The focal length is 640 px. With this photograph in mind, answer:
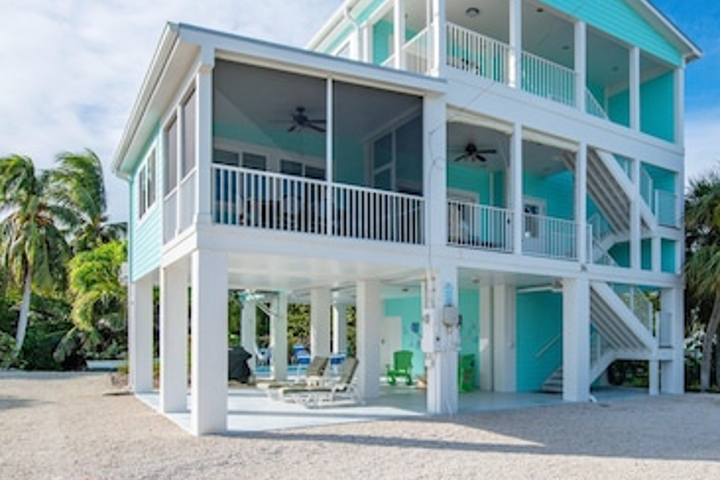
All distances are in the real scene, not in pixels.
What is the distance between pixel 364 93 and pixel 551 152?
5645 millimetres

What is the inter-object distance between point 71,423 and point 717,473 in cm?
990

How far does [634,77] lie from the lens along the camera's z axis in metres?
15.3

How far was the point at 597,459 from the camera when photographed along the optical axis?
24.5 feet

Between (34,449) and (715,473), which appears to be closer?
(715,473)

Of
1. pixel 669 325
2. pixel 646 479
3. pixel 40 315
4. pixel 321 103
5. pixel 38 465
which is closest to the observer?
pixel 646 479

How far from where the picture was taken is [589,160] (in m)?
14.8

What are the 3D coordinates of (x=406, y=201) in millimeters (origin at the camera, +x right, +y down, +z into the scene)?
(896, -694, 11828)

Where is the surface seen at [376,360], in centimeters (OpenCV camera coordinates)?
(41, 266, 1386)

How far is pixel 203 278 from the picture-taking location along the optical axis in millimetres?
9567

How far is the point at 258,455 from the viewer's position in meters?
8.05

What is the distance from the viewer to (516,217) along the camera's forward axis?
1264 centimetres

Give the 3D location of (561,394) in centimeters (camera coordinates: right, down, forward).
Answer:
(480, 366, 1444)

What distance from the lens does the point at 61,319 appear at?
104 ft

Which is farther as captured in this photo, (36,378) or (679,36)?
(36,378)

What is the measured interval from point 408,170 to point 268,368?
14.1 meters

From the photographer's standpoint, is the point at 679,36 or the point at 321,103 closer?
the point at 321,103

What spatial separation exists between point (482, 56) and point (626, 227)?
572 centimetres

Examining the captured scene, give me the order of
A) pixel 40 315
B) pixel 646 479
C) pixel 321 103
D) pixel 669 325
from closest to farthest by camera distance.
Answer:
pixel 646 479
pixel 321 103
pixel 669 325
pixel 40 315

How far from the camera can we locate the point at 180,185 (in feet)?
36.0

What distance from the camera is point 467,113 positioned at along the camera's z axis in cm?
1237

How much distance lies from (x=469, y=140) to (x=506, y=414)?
621 cm

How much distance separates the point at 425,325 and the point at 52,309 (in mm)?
26817
